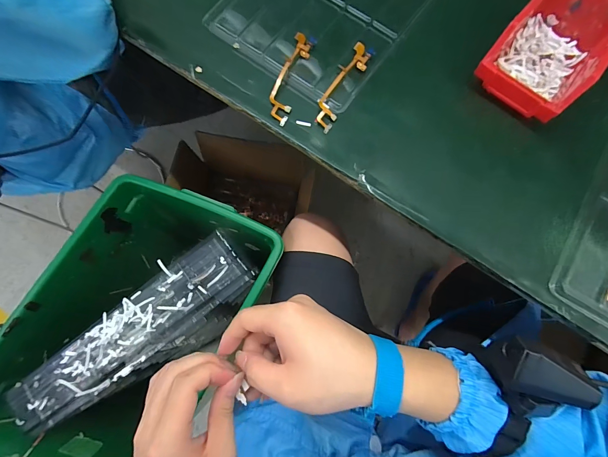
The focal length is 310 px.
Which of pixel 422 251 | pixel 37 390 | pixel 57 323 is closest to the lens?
pixel 37 390

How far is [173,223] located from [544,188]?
67.4cm

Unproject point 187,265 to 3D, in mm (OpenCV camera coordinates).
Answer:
(-196, 63, 518)

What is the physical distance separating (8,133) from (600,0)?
2.844 feet

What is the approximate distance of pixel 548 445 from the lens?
22.3 centimetres

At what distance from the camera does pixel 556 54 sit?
412mm

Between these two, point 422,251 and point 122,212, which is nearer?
point 122,212

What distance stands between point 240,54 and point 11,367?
0.588m

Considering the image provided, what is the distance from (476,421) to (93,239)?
57.3 centimetres

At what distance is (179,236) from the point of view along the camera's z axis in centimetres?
73.4

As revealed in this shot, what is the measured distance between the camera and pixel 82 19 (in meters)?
0.368

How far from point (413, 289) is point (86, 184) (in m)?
0.999

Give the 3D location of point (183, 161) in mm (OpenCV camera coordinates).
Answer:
(-333, -187, 860)

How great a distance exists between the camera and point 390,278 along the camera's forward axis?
1.094 metres

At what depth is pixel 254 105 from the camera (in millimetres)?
389

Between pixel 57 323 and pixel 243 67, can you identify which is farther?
pixel 57 323

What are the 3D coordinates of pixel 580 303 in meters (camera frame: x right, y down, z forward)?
(0.298, 0.081, 0.335)

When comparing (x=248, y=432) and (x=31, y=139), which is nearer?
(x=248, y=432)

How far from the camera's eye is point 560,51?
1.351 feet

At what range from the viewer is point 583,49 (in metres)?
0.405

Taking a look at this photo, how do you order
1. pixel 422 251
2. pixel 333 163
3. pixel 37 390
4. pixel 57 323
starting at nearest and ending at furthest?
1. pixel 333 163
2. pixel 37 390
3. pixel 57 323
4. pixel 422 251

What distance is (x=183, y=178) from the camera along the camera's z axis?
34.77 inches

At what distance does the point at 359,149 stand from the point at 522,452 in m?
0.318
